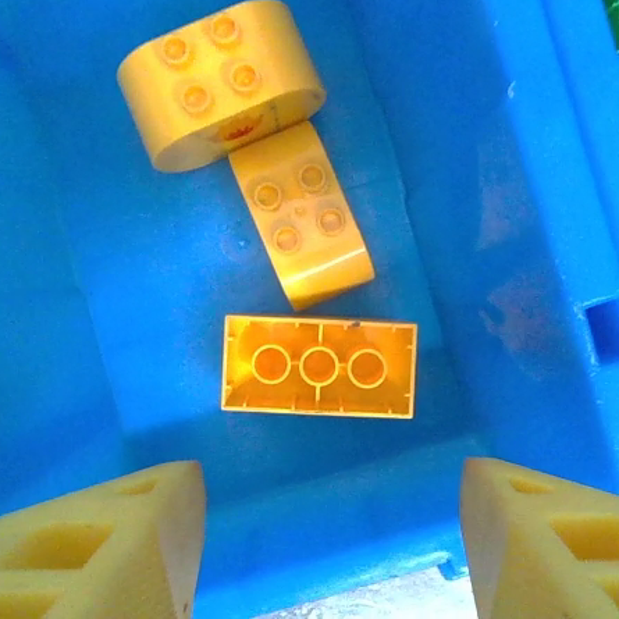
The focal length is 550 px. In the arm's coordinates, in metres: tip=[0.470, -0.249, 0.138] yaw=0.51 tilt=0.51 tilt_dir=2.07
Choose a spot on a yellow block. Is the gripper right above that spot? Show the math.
Yellow block: at (227, 79)
Going straight down, the gripper lands at: (327, 409)
Gap right in the picture ≈ -0.031 m
Gap up in the picture ≈ 0.102 m
Picture right, in the arm's axes = (cos(yaw), sin(yaw)) = (cos(0.51), sin(0.51)) = (0.873, 0.488)
Picture up, in the arm's axes = (-sin(yaw), cos(yaw)) = (-0.488, 0.873)
Move = gap right × picture right + gap up × picture up = -0.031 × (0.873, 0.488) + 0.102 × (-0.488, 0.873) = (-0.077, 0.074) m
Goal = tip + move = (0.470, -0.249) + (-0.077, 0.074) = (0.393, -0.175) m
Distance to move = √((-0.077)² + 0.074²) = 0.107 m
Lined up (within 0.02 m)? 0.107 ≥ 0.02, so no
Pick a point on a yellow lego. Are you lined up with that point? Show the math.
Yellow lego: at (285, 365)
Going straight down, the gripper lands at: (327, 409)
Gap right in the picture ≈ -0.014 m
Gap up in the picture ≈ 0.015 m
Picture right, in the arm's axes = (cos(yaw), sin(yaw)) = (cos(0.51), sin(0.51)) = (0.873, 0.488)
Picture up, in the arm's axes = (-sin(yaw), cos(yaw)) = (-0.488, 0.873)
Move = gap right × picture right + gap up × picture up = -0.014 × (0.873, 0.488) + 0.015 × (-0.488, 0.873) = (-0.020, 0.006) m
Goal = tip + move = (0.470, -0.249) + (-0.020, 0.006) = (0.450, -0.243) m
Distance to move = √((-0.020)² + 0.006²) = 0.021 m
Lined up (within 0.02 m)? 0.021 ≥ 0.02, so no
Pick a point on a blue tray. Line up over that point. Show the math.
Blue tray: at (530, 173)
Going straight down, the gripper lands at: (327, 409)
Gap right in the picture ≈ 0.035 m
Gap up in the picture ≈ 0.055 m
Picture right, in the arm's axes = (cos(yaw), sin(yaw)) = (cos(0.51), sin(0.51)) = (0.873, 0.488)
Picture up, in the arm's axes = (-sin(yaw), cos(yaw)) = (-0.488, 0.873)
Move = gap right × picture right + gap up × picture up = 0.035 × (0.873, 0.488) + 0.055 × (-0.488, 0.873) = (0.004, 0.065) m
Goal = tip + move = (0.470, -0.249) + (0.004, 0.065) = (0.474, -0.184) m
Distance to move = √(0.004² + 0.065²) = 0.065 m
Already lined up (within 0.02 m)? 0.065 ≥ 0.02, so no
